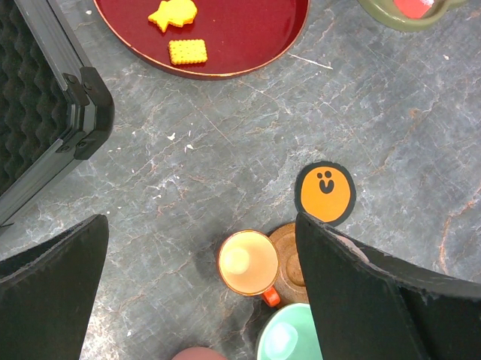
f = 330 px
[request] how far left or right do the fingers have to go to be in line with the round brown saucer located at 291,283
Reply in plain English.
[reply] Approximately 103 mm right.
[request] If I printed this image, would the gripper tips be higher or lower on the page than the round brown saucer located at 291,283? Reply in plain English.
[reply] The gripper tips are higher in the image.
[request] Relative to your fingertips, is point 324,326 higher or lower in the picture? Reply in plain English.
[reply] Point 324,326 is lower in the picture.
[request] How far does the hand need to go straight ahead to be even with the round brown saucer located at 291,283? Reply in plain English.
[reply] It's 66 mm.
